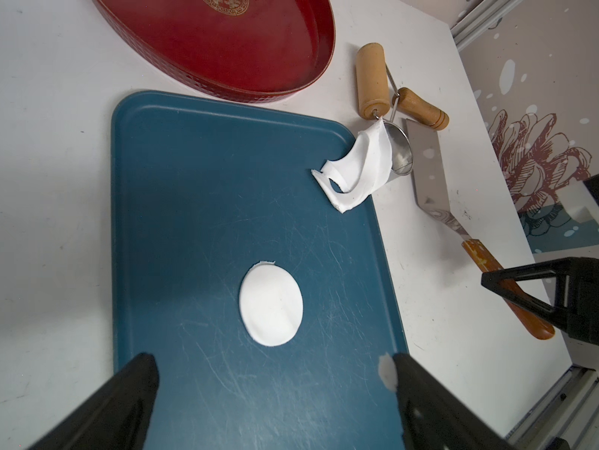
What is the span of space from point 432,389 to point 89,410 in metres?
0.096

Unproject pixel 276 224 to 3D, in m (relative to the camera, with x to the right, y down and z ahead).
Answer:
(-0.024, -0.001, 0.248)

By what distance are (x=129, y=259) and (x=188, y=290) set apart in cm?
4.8

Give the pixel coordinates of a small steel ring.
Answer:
[400,155]

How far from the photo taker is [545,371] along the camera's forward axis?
454 millimetres

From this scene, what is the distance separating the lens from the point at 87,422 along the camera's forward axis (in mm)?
57

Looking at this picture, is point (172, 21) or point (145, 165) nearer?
point (145, 165)

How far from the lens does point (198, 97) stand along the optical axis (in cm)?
22.8

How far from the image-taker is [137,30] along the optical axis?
8.74 inches

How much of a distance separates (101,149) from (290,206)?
170 millimetres

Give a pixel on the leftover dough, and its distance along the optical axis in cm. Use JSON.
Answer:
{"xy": [351, 174], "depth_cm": 31.2}

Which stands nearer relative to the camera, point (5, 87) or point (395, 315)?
point (5, 87)

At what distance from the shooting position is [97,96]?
0.193 meters

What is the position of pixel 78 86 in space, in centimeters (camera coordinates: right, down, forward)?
(-18.1, -10.6, 18.7)

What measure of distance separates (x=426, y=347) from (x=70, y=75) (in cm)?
44.4

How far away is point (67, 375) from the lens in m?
0.148

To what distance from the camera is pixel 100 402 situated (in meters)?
0.063

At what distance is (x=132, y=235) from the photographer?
18.0 centimetres

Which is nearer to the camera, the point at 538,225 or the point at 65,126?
the point at 65,126
